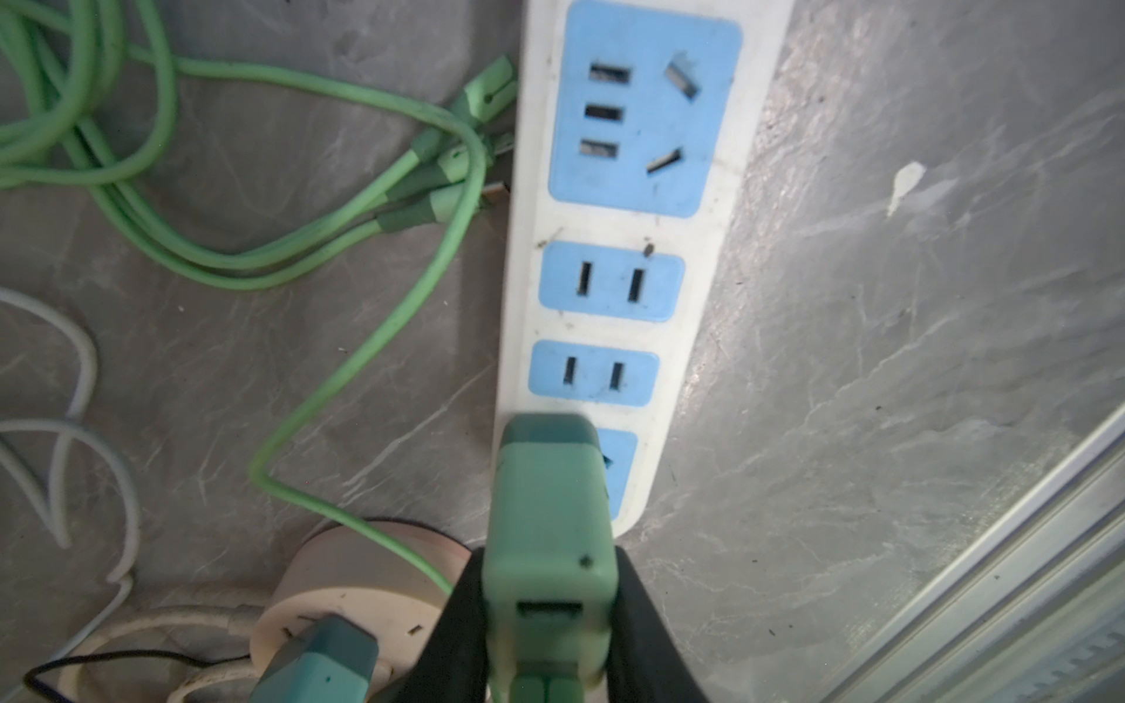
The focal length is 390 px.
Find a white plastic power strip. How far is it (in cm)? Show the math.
Position in the image: (608, 331)
Opposite edges: (510, 211), (714, 271)
Apparent size = √((714 - 510)² + (271 - 211)²) = 213 px
Real size ≈ 4.7 cm
Depth = focal length · real size / apparent size = 390 · 4.7 / 213 = 8.6 cm
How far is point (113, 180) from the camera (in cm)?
10.4
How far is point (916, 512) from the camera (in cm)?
16.5
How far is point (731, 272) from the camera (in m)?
0.12
